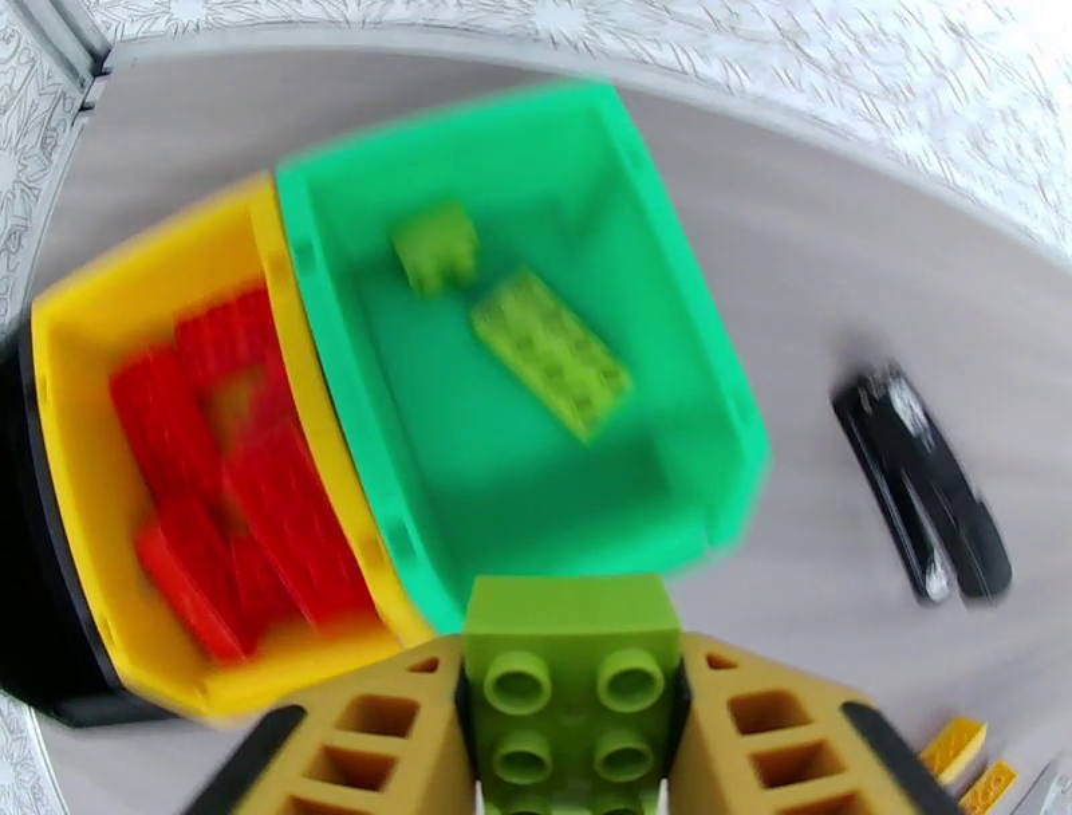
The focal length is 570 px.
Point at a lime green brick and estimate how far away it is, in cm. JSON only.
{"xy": [437, 244], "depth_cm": 20.6}
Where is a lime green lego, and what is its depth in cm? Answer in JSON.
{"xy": [571, 657], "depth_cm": 6.9}
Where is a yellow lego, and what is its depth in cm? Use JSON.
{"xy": [954, 748], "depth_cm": 23.9}
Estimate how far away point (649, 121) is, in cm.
26.6
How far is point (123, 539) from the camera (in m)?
0.163
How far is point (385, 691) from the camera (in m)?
0.069
